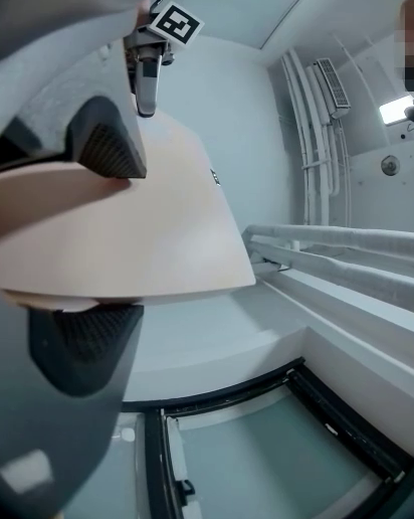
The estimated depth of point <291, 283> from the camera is 1.21m.
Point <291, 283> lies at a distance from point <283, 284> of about 0.11m.
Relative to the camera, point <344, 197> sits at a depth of 1.42m.
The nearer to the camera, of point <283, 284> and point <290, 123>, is point <283, 284>.
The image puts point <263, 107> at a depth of 1.42m.
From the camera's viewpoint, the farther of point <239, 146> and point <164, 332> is point <239, 146>.
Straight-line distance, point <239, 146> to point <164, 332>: 2.03m.
